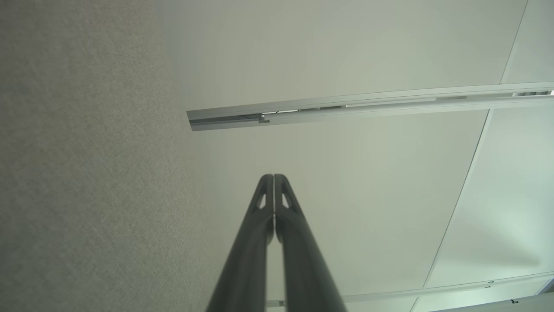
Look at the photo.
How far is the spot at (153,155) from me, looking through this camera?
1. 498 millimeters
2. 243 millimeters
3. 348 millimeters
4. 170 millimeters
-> 2
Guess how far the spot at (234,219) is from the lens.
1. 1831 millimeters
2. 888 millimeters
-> 2
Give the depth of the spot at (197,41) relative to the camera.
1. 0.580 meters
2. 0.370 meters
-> 1
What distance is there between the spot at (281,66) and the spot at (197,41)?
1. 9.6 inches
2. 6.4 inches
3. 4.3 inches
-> 1
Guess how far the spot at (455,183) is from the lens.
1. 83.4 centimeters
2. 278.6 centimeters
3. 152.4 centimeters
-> 1
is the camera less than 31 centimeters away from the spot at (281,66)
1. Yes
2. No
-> 2
